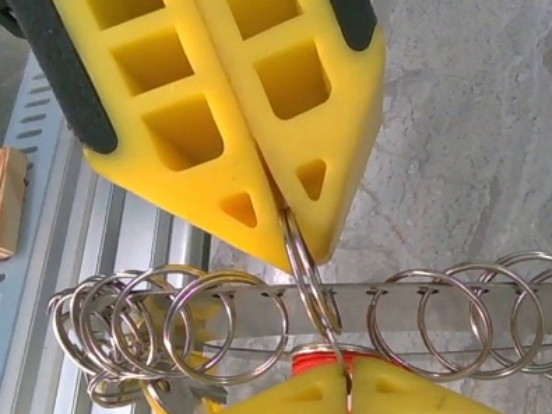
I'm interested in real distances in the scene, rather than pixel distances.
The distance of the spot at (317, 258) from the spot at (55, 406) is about 21.0 centimeters.
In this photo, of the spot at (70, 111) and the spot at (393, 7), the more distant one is the spot at (393, 7).
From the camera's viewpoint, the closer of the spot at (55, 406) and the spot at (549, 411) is the spot at (549, 411).
